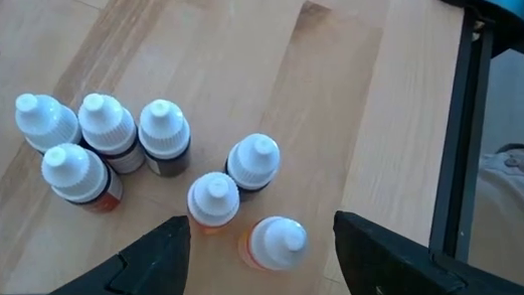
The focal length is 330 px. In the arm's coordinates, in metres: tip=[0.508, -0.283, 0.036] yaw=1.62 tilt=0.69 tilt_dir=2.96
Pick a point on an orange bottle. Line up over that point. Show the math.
Orange bottle: pixel (277, 244)
Going straight down, the gripper lands at: (260, 222)
Offset right in the picture ≈ 0.003 m
Offset up in the picture ≈ -0.008 m
Picture right, in the arm's axes = (cos(yaw), sin(yaw)) = (cos(1.62), sin(1.62)) = (-0.049, 0.999)
Picture up, in the arm's axes = (-sin(yaw), cos(yaw)) = (-0.999, -0.049)
Move = offset right × picture right + offset up × picture up = 0.003 × (-0.049, 0.999) + (-0.008) × (-0.999, -0.049) = (0.008, 0.003) m
Goal = tip + move = (0.508, -0.283) + (0.008, 0.003) = (0.516, -0.280) m
Length of the move = √(0.008² + 0.003²) = 0.009 m
Lined up to begin with (within 0.02 m)? 0.009 < 0.02, so yes
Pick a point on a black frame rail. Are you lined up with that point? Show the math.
Black frame rail: pixel (459, 131)
Going straight down, the gripper lands at: (260, 222)
Offset right in the picture ≈ 0.115 m
Offset up in the picture ≈ 0.052 m
Picture right, in the arm's axes = (cos(yaw), sin(yaw)) = (cos(1.62), sin(1.62)) = (-0.049, 0.999)
Picture up, in the arm's axes = (-sin(yaw), cos(yaw)) = (-0.999, -0.049)
Move = offset right × picture right + offset up × picture up = 0.115 × (-0.049, 0.999) + 0.052 × (-0.999, -0.049) = (-0.058, 0.112) m
Goal = tip + move = (0.508, -0.283) + (-0.058, 0.112) = (0.450, -0.171) m
Length of the move = √((-0.058)² + 0.112²) = 0.126 m
Lined up (within 0.02 m)? 0.126 ≥ 0.02, so no
